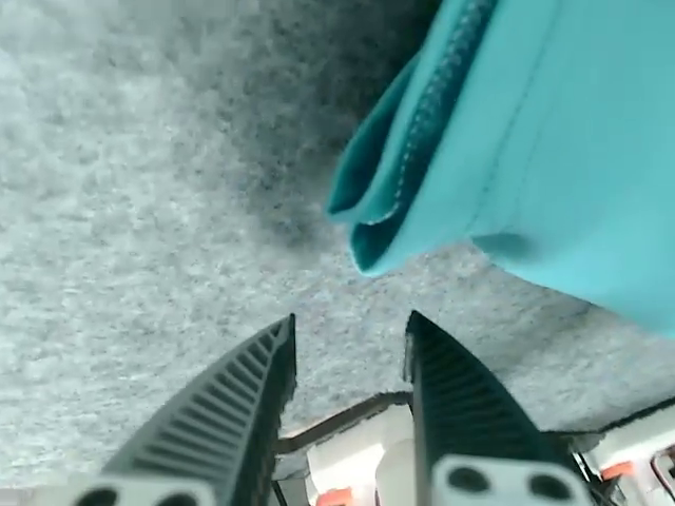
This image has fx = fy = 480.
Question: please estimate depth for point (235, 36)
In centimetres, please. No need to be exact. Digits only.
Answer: 9

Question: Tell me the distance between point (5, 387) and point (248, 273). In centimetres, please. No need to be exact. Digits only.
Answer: 8

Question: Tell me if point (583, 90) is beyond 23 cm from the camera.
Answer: Nope

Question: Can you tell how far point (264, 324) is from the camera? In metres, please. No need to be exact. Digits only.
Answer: 0.15

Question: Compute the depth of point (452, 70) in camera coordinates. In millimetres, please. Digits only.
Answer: 91

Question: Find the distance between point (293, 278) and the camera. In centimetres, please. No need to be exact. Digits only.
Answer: 14

